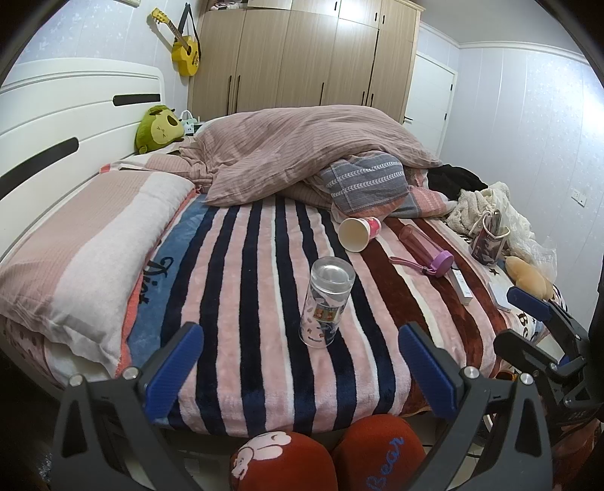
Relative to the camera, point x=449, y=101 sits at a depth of 224.9 centimeters.
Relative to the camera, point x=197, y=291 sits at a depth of 38.8 centimeters.
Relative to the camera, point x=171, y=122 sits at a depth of 96.8 centimeters.
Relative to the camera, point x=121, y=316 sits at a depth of 25.9 centimeters.
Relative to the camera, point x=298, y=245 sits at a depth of 55.3 centimeters.
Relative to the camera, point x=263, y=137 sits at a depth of 76.0 centimeters.
